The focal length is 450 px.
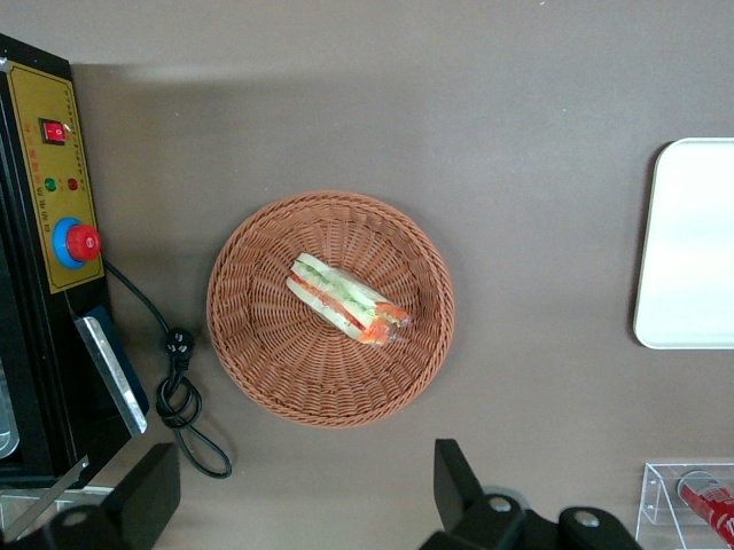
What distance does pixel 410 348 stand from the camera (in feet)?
1.872

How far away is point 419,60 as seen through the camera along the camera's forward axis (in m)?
0.515

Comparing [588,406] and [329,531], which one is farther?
[329,531]

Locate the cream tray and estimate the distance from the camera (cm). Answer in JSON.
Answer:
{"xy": [694, 245], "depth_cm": 55.4}

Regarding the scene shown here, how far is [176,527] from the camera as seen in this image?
0.651m

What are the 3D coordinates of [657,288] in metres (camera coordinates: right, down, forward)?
(0.368, 0.009, 0.566)

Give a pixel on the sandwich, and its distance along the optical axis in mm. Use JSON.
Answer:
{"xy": [346, 298], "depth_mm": 470}

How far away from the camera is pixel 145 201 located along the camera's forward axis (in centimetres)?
55.2

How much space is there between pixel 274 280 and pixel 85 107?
30.5cm

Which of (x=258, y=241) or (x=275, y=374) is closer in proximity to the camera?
(x=258, y=241)

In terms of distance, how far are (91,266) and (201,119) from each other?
21.9cm

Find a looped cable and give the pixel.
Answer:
(178, 395)

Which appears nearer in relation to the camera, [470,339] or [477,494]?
[477,494]

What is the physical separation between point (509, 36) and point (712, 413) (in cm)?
56.3

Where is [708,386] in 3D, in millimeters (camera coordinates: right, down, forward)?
(456, 143, 596)

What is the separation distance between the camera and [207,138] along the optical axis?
53.6cm

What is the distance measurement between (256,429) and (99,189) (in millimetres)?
372

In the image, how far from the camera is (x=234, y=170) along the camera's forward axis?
1.782 feet

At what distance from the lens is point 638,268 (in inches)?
22.18

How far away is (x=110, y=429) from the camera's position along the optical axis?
0.541 meters

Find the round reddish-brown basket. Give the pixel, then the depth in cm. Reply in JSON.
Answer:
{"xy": [258, 345], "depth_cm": 57.0}
